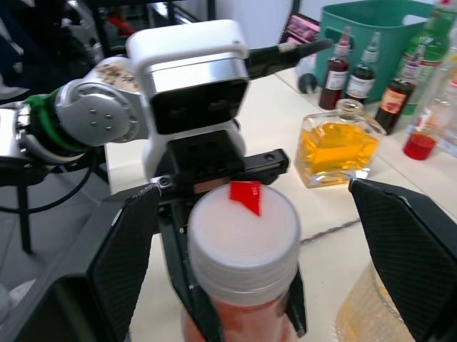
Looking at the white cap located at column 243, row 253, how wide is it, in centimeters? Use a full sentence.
Edge to edge, the white cap located at column 243, row 253 spans 3.4 cm.

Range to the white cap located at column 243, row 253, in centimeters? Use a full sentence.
Measured from the camera, the white cap located at column 243, row 253 is 8.2 cm away.

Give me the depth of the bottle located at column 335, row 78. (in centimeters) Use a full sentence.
The distance between the lens and the bottle located at column 335, row 78 is 50.0 cm.

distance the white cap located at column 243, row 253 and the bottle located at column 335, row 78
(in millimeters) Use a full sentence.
The real-world distance between the white cap located at column 243, row 253 and the bottle located at column 335, row 78 is approximately 494 mm.

